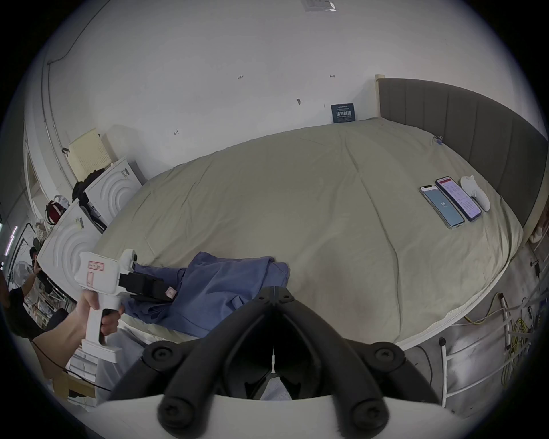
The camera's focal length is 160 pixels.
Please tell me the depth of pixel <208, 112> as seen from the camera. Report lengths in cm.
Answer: 96 cm.
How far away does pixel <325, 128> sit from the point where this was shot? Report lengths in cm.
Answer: 83 cm.
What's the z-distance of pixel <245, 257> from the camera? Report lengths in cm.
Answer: 31 cm.
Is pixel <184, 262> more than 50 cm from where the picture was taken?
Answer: No.
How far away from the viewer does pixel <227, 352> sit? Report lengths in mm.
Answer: 47 mm.
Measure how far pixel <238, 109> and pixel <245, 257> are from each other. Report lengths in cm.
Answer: 109 cm.
